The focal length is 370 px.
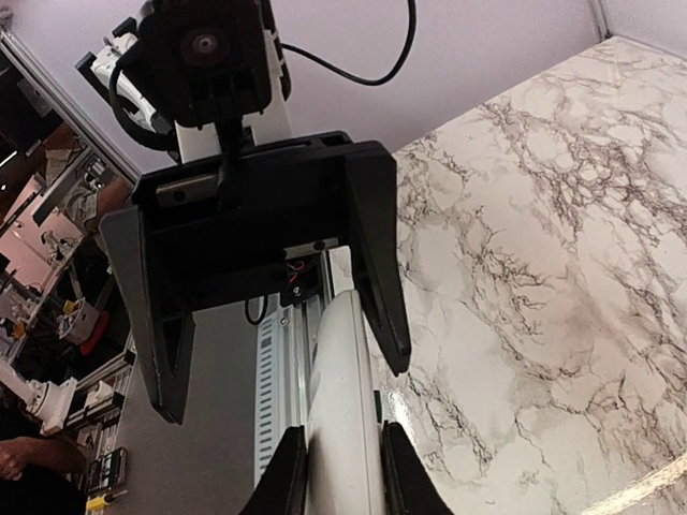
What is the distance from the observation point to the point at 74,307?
1952 mm

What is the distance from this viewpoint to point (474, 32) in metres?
0.579

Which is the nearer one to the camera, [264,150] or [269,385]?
[264,150]

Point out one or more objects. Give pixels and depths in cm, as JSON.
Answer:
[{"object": "bar", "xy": [344, 408], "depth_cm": 9.0}]

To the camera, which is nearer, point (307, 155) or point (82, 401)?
point (307, 155)

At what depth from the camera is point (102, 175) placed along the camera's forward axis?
0.871 metres

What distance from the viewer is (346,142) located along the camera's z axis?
0.155 meters

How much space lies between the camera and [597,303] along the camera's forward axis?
0.912 feet

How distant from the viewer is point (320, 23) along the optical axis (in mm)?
556

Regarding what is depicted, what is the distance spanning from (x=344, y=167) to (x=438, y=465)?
26.4cm

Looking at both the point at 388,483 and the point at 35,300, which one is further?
the point at 35,300

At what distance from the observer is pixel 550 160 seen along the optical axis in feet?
1.382

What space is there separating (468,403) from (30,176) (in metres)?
4.574

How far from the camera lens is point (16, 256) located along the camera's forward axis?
2.847m

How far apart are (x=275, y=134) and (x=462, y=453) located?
0.281 m

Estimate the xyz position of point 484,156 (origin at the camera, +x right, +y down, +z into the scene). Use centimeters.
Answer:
(22.0, -14.6, 50.3)

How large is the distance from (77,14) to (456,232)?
74.8 centimetres

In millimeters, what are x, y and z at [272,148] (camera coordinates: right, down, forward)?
(-27, -46, 154)
